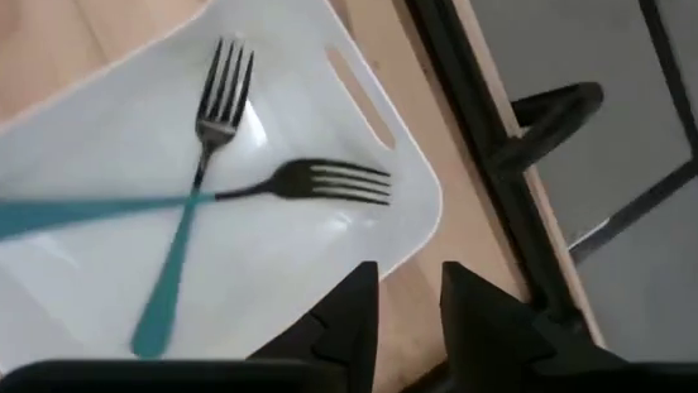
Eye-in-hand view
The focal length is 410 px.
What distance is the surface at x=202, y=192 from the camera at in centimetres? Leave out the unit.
23.4
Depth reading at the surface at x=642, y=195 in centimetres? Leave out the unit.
137.0
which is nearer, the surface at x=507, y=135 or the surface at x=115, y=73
surface at x=115, y=73
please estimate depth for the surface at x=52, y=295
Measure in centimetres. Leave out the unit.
21.7
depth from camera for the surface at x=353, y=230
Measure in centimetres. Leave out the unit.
25.2
